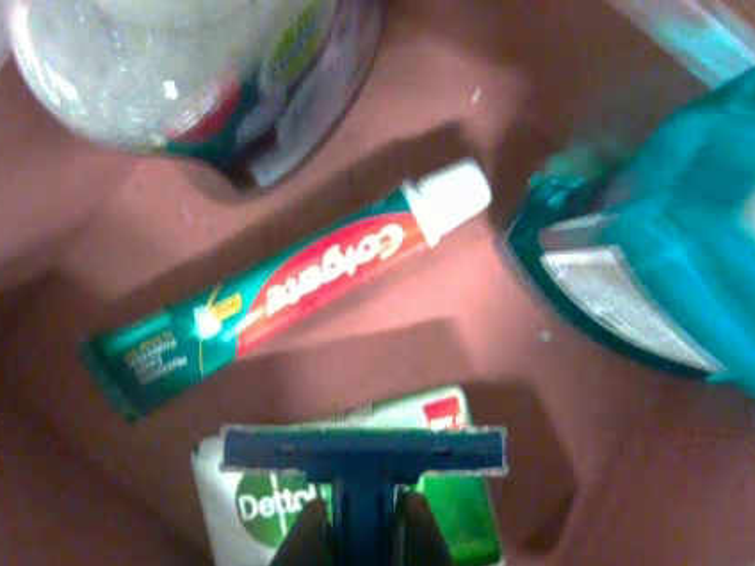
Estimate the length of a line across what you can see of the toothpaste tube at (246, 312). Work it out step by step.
True size ≈ 14.5 cm
Edges: (100, 384), (491, 194)
Size in the image = √((491 - 100)² + (384 - 194)²) = 435 px
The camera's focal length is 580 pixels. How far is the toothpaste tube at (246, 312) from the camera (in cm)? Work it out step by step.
Depth = focal length · true size / size in the image = 580 · 14.5 / 435 = 19.3 cm
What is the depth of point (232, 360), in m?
0.198
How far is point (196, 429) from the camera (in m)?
0.207
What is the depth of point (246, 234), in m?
0.201
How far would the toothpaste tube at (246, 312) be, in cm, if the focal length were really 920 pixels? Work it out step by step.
Depth = focal length · true size / size in the image = 920 · 14.5 / 435 = 30.7 cm
